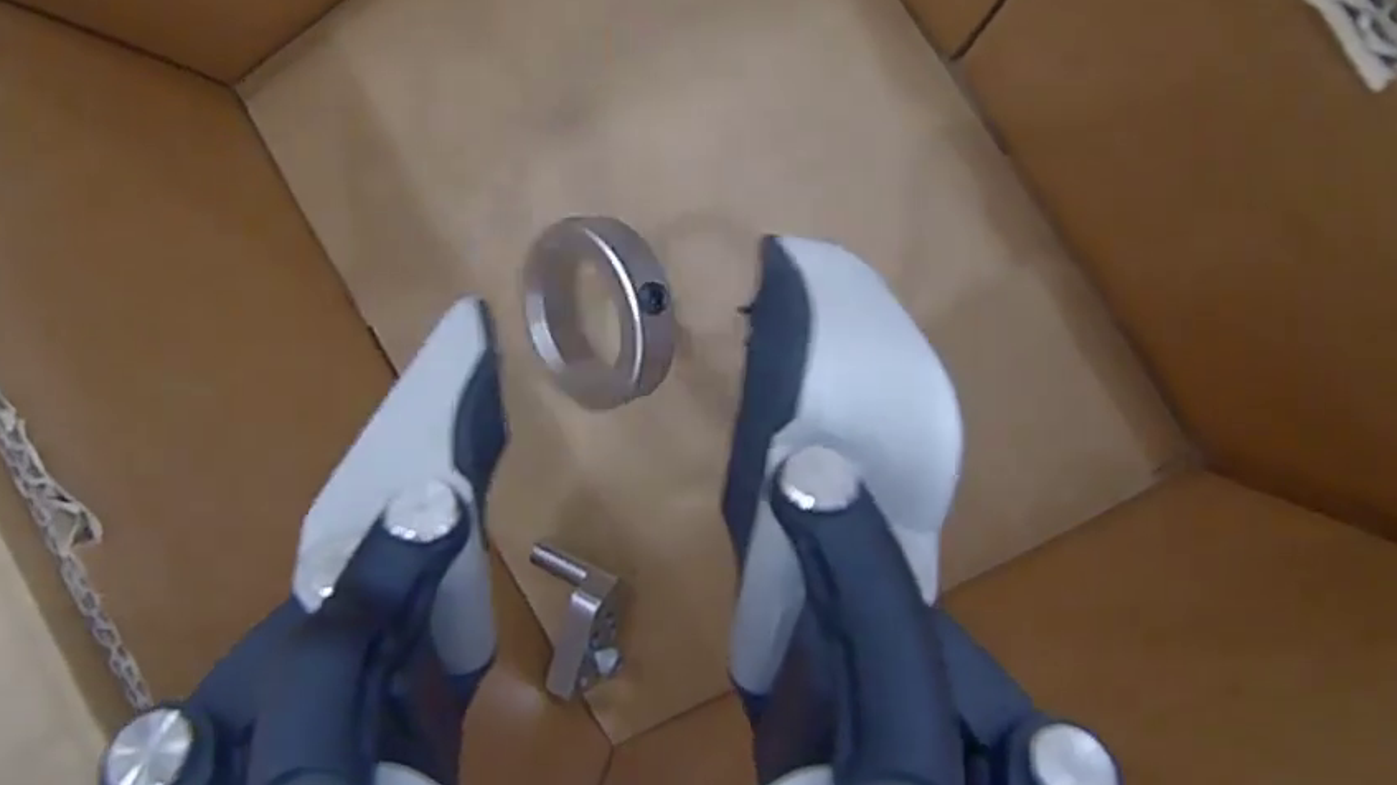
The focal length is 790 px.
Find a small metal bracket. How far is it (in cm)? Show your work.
Pixel: (587, 648)
Edges: (575, 558), (592, 684)
Span in pixels = sqrt((592 - 575)**2 + (684 - 558)**2) = 127 px
Actual span ~ 4.3 cm
Depth = focal length * actual span / span in pixels = 790 * 4.3 / 127 = 26.7 cm
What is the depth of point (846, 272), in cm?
11.0
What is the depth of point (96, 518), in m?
0.152
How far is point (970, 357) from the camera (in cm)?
25.3
